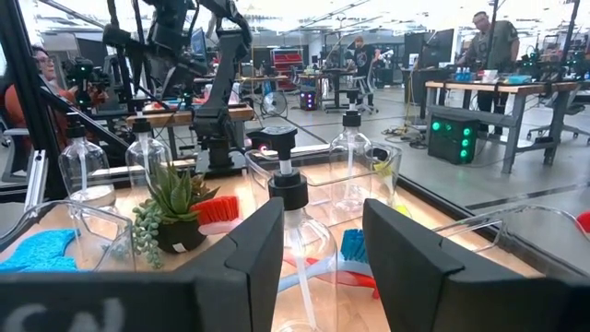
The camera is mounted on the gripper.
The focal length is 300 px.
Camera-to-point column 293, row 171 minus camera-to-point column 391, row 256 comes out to 0.15 m.
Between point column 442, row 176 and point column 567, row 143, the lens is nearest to point column 442, row 176.
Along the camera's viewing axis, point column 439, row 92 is 3.46 m out.
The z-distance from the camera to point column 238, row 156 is 0.80 m.
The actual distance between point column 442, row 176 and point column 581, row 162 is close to 1.52 m.
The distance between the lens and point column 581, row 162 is 2.99 m.
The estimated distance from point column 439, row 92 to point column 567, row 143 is 1.76 m.
